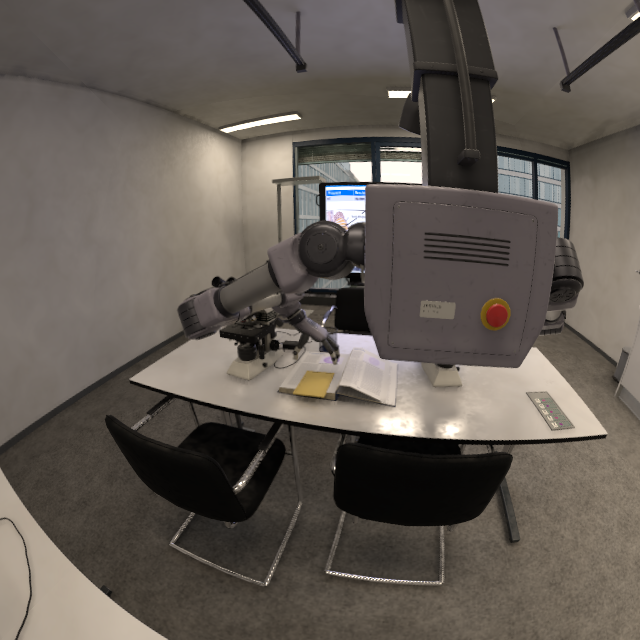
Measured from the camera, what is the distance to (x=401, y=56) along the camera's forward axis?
1.696 meters

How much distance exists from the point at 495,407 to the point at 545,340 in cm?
328.5

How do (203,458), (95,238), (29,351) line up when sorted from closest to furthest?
(203,458)
(29,351)
(95,238)

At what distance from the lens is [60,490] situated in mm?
1013

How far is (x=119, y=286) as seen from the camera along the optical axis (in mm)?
2407

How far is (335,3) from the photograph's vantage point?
105.6 centimetres

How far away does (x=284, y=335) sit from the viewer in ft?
4.779

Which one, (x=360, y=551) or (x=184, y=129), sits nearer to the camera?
(x=360, y=551)

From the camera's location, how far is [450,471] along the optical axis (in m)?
0.537

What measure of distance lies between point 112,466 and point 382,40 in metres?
3.637

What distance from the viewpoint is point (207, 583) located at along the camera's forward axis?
2.548 ft

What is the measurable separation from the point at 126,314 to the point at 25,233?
4.552 ft

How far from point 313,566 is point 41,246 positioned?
9.237 feet

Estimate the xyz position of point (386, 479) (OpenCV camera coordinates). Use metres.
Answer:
(0.157, 0.376, 0.595)

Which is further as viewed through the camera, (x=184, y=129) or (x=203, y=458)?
(x=184, y=129)

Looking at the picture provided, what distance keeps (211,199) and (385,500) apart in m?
4.197

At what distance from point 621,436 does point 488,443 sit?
201.7 centimetres

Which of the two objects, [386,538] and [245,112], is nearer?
[386,538]

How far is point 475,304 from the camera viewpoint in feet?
1.182

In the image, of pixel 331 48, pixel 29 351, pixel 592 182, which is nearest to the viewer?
pixel 29 351

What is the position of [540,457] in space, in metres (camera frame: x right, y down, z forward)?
(1.416, 0.883, 1.319)

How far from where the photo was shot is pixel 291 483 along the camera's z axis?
4.541 ft

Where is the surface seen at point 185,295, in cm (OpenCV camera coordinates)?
(-175.2, -31.9, 346.6)
